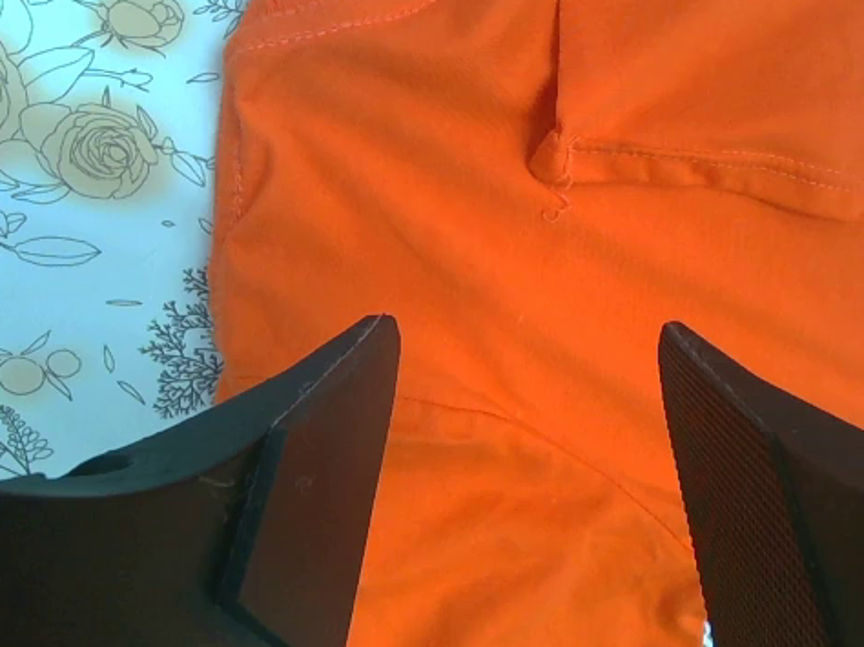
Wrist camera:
Compared with the fingertips, the orange cloth at (764, 77) sits off to the side by 8.5 cm to the right.
